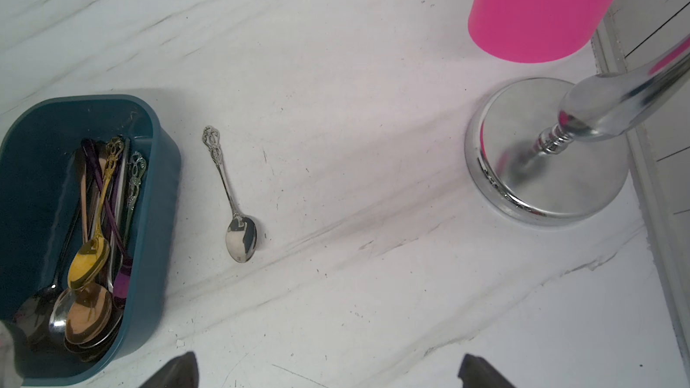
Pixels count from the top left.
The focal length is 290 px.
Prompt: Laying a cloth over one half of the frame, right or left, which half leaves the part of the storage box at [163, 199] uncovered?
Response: right

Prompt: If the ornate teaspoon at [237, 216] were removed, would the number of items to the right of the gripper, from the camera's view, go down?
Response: no

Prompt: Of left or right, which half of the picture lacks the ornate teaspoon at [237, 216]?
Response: right

